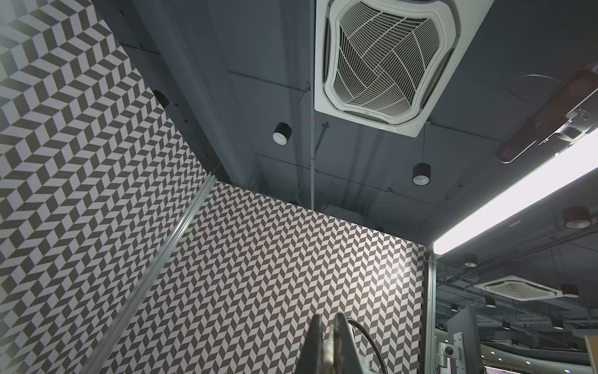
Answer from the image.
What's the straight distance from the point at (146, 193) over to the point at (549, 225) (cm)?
From the point at (146, 193) to the point at (549, 225) it is 331.4 centimetres.

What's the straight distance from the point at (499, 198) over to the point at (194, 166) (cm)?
From the point at (499, 198) to the point at (194, 166) it is 99.9 centimetres.

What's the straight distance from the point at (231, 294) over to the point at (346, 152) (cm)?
From the point at (231, 294) to the point at (346, 152) it is 219.4 centimetres.

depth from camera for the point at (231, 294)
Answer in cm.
The point at (231, 294) lies at roughly 73.4 centimetres from the camera.

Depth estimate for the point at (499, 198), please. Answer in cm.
The camera is separated from the point at (499, 198) by 53.6 centimetres.

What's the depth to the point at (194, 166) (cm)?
From the viewpoint of this photo, the point at (194, 166) is 82.4 centimetres away.

